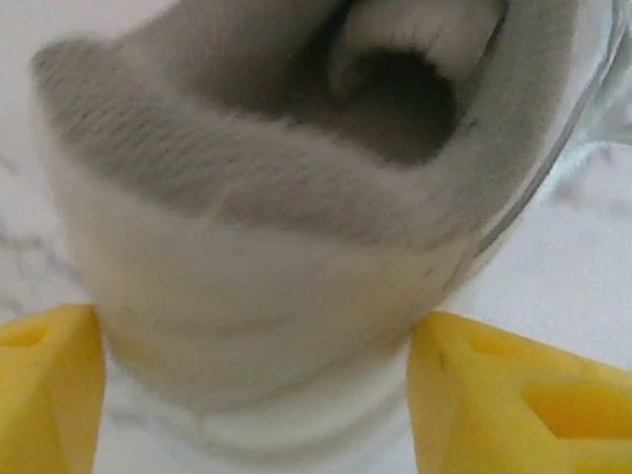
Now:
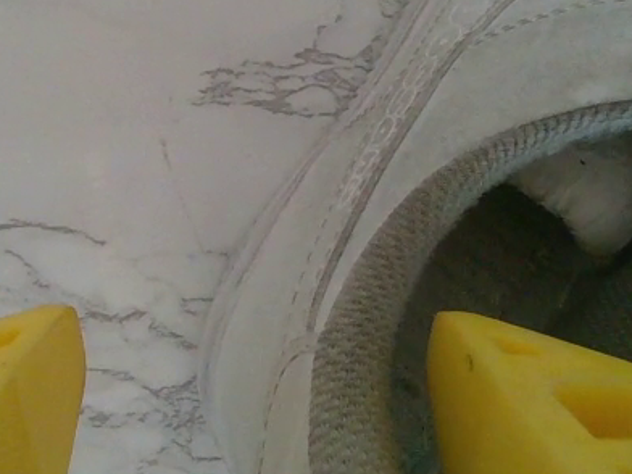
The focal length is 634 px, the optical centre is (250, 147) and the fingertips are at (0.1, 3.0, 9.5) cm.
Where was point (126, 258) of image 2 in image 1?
[36, 186]
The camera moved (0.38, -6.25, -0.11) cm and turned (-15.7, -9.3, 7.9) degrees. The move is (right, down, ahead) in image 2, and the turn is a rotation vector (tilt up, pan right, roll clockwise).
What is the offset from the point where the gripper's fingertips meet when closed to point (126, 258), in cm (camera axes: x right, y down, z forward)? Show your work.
Same point in image 1: (36, 186)
Lens distortion: small
Corrected for the turn = (36, 186) rotated by (15.7, 9.3, -7.9) degrees = (139, 34)
Parallax in y = 34 - 258 = -224 px
Pixels from centre = 34 - 147 = -113 px
Depth = (focal length × move down - pixels from centre × move ahead) / parallax = (634 × (-6.25) - (-113) × (-0.11)) / (-224) = (-3962.5 - 12.43) / (-224) = -3974.93 / (-224) = 17.7 cm
Right of the camera = (x - centre x) × depth / focal length = (126 - 250) × 17.7 / 634 = -3.5 cm
Down from the camera = (y - centre y) × depth / focal length = (258 - 147) × 17.7 / 634 = 3.1 cm
Offset = (right, down, depth) - fingertips = (-3.5, 3.1, 17.7) - (0.1, 3.0, 9.5) = (-3.6, 0.1, 8.2) cm
Would the fingertips close on that exact spot? no
